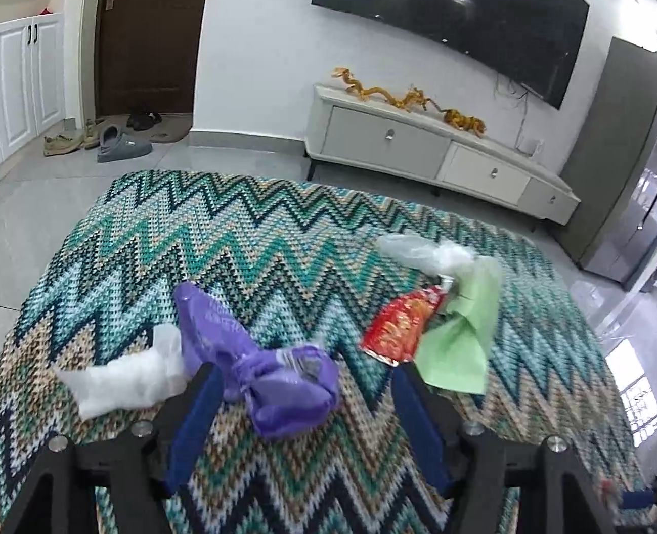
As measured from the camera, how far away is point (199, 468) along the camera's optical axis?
0.397 ft

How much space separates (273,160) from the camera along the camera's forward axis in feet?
4.959

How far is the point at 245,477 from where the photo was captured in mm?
125

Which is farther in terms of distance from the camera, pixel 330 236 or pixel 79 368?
pixel 330 236

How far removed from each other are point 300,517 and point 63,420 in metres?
0.139

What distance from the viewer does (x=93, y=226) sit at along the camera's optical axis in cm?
22.3

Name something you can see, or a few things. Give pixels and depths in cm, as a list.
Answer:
- purple bag (282, 384): 12.4 cm
- rug (262, 268): 23.5 cm

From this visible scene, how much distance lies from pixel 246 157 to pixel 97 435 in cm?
153.3

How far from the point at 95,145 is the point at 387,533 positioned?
201.8cm

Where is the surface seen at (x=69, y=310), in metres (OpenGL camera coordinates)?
(-0.180, -0.028, -0.160)

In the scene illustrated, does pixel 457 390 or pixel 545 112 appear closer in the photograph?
pixel 457 390

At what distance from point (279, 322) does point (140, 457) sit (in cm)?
14.8

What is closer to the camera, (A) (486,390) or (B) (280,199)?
(A) (486,390)

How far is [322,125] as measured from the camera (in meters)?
1.233

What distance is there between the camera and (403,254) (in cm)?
26.7

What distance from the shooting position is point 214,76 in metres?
1.254

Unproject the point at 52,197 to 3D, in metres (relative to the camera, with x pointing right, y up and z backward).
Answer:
(-1.205, 0.333, -0.940)

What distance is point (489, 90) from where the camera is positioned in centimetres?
138.4
